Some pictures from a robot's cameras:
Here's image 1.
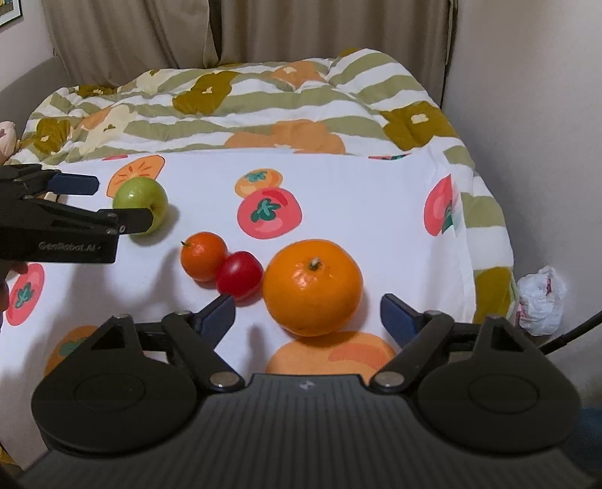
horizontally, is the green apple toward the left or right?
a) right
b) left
b

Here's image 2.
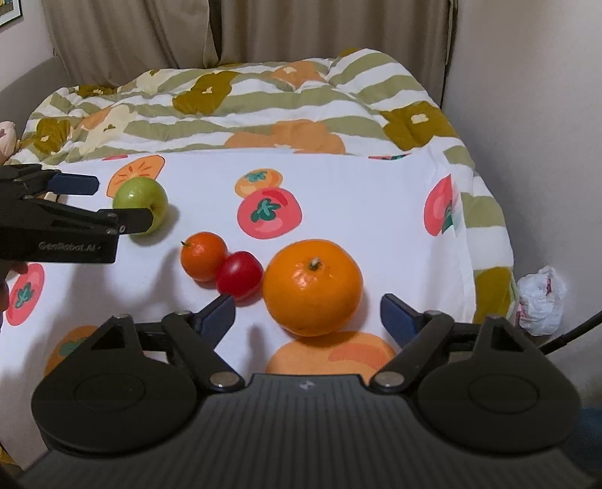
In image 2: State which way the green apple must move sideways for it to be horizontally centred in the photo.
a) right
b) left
a

